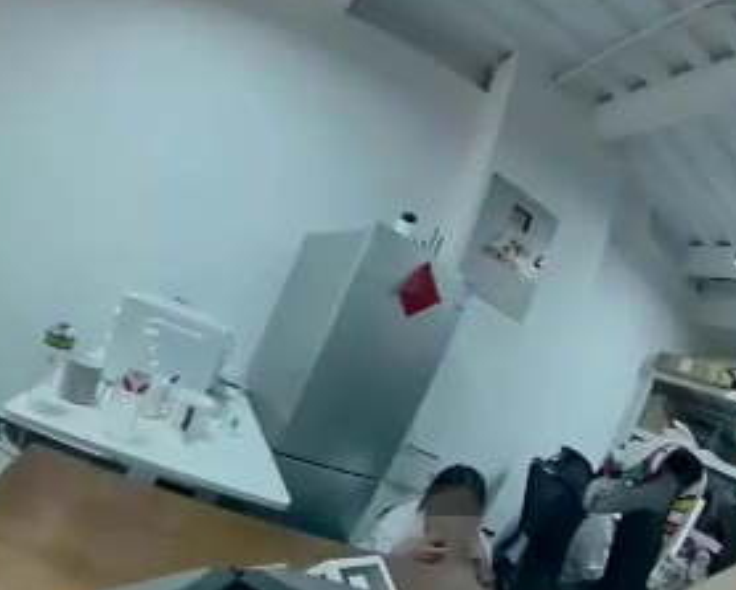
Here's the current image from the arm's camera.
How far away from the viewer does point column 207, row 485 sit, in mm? about 675 mm
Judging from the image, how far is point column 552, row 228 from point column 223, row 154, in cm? about 172.0 cm
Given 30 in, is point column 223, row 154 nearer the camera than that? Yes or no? no
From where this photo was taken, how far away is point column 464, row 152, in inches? about 88.1 in
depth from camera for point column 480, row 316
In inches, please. about 82.8 in
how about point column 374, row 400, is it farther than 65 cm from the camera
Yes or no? yes
